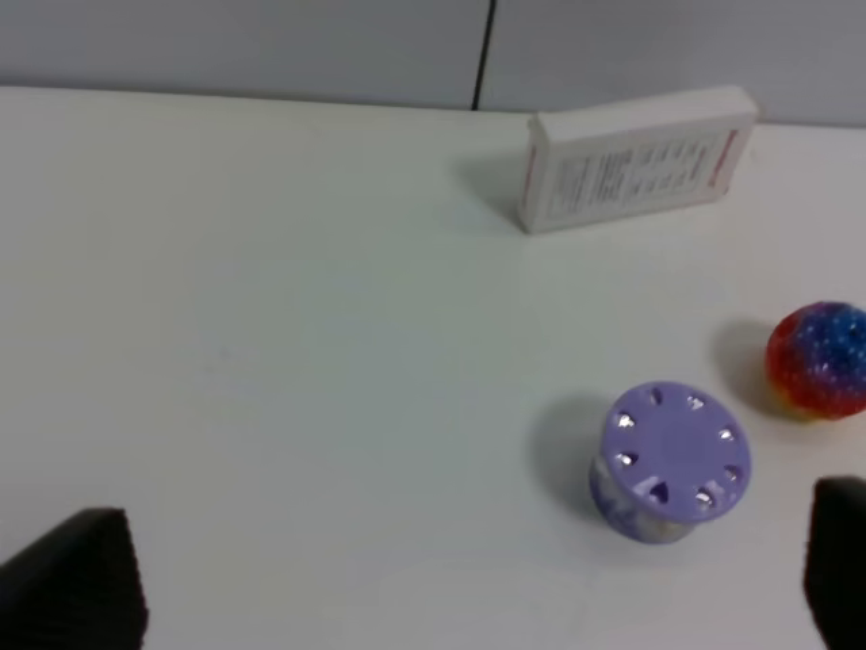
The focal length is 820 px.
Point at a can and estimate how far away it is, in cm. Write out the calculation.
Position in the image: (670, 462)
Endpoints: (592, 498), (736, 419)
Apparent size = √((736 − 592)² + (498 − 419)²) = 164 px
Real size ≈ 8.2 cm
Distance from the camera = focal length × real size ÷ apparent size = 820 × 8.2 ÷ 164 = 41.0 cm
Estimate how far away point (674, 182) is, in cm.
54.7
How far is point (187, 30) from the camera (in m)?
0.555
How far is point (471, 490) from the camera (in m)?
0.434
